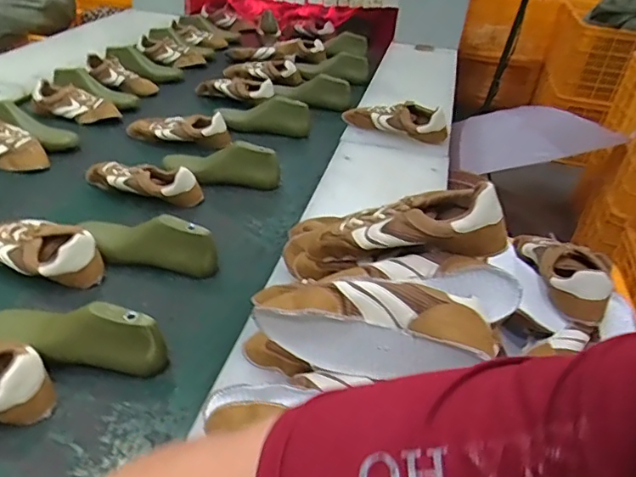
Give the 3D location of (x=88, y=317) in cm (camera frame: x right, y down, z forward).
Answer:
(-27.8, 9.5, 62.8)

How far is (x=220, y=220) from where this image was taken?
99.4 centimetres

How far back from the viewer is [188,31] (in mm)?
1876

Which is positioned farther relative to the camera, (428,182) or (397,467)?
(428,182)

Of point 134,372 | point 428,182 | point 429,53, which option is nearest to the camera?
point 134,372

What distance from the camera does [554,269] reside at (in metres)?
0.848

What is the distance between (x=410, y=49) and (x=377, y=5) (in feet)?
1.023

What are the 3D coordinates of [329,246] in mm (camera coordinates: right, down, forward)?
(14, 10, 646)

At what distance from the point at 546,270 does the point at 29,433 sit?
29.68 inches

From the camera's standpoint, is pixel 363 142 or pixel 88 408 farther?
pixel 363 142

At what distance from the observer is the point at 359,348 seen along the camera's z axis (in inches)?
21.82

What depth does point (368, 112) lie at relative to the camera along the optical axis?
1285 mm

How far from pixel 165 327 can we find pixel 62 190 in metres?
0.492

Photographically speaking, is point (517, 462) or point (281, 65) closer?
point (517, 462)

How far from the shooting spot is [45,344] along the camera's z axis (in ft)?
2.077

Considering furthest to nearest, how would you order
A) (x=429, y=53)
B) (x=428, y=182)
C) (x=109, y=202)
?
(x=429, y=53) > (x=428, y=182) > (x=109, y=202)

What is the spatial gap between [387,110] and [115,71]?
78.9cm

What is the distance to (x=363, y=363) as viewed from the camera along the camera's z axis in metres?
0.560

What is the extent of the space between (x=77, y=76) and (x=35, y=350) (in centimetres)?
98.5

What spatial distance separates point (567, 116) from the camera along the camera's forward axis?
2114 millimetres

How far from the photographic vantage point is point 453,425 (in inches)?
8.34

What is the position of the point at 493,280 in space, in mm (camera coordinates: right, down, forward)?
(183, 44, 566)

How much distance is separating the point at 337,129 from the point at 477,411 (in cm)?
115.7
